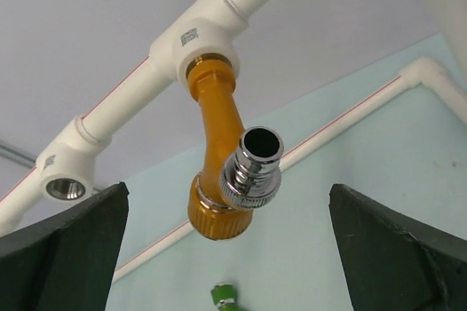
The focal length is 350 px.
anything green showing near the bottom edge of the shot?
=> Yes, something green
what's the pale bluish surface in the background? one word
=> Wall
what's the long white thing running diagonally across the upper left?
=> It's a white pipe with fittings on it.
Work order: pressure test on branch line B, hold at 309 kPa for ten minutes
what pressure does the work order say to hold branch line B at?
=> 309 kPa
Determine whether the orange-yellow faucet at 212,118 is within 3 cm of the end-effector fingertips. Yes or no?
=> No
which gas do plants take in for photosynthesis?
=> Carbon dioxide
